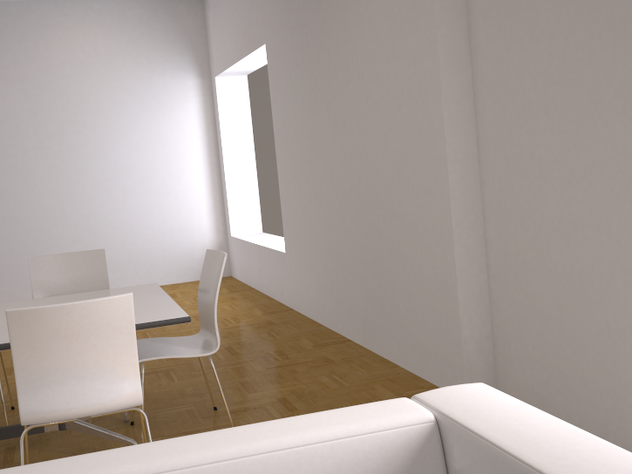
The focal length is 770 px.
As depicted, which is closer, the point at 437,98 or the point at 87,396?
the point at 87,396

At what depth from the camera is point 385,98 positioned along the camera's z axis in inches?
185

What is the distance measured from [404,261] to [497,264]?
0.76m

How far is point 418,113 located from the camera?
433cm

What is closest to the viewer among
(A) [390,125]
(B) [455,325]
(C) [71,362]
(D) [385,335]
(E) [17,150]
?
(C) [71,362]

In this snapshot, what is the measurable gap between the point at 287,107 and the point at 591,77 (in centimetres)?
367

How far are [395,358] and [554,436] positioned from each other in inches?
146

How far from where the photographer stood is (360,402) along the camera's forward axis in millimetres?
4338

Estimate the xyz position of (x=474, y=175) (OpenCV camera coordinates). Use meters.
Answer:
(0.84, -0.33, 4.15)

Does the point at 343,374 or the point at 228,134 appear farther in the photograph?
the point at 228,134

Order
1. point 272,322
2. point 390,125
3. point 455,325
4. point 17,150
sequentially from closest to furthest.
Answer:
1. point 455,325
2. point 390,125
3. point 272,322
4. point 17,150

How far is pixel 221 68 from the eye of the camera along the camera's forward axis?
8794 mm

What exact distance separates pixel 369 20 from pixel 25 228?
5.62 metres

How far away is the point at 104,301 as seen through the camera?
290cm

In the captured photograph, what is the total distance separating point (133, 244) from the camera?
9.25 metres

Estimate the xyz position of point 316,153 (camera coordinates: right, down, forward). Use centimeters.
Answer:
(0, -65, 605)

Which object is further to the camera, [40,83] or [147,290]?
[40,83]

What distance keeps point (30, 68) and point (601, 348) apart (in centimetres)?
739

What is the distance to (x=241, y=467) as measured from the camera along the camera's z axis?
1.43m

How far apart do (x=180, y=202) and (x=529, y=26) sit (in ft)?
21.0

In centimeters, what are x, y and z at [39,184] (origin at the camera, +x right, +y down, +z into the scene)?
(-323, -62, 885)

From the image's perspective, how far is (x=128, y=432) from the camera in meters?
4.14

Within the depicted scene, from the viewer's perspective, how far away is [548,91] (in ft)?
11.5
